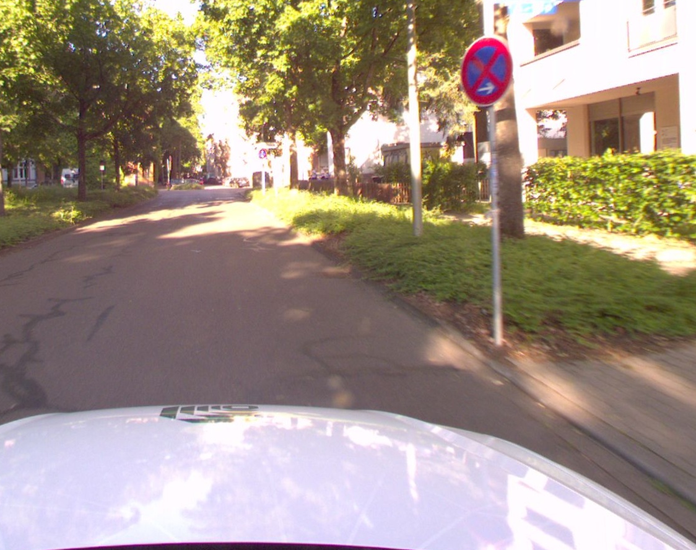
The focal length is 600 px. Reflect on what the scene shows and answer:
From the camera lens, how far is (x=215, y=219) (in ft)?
71.9

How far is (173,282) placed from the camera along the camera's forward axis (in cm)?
863

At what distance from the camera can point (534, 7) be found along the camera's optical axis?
5.57m

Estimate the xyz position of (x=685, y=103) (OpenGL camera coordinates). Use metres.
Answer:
(8.05, 4.33, -16.94)

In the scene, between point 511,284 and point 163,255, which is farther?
point 163,255

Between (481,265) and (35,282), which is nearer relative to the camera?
(481,265)

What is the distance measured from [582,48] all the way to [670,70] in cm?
389

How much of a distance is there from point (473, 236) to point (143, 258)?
6.05 m

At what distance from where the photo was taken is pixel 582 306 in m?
6.19

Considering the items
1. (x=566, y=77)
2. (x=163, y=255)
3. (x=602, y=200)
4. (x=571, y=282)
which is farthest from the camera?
(x=566, y=77)

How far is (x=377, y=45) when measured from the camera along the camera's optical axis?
2047 cm

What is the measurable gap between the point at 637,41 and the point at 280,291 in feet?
48.7

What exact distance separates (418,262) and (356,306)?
1188 mm

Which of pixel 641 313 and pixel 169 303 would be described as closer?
pixel 641 313

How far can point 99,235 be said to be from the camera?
53.7ft

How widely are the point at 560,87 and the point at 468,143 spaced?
1606 centimetres

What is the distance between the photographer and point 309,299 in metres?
7.69

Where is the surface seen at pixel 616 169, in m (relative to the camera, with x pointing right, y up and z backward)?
(4.83, 2.06, -12.74)

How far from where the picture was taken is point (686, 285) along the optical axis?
6683mm

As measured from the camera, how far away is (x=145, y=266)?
10.1m

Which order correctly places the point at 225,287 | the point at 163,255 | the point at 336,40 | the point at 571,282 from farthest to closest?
the point at 336,40 > the point at 163,255 > the point at 225,287 > the point at 571,282

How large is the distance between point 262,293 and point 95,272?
362 cm

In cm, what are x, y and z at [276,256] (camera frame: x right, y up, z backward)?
(-147, 34, -1182)
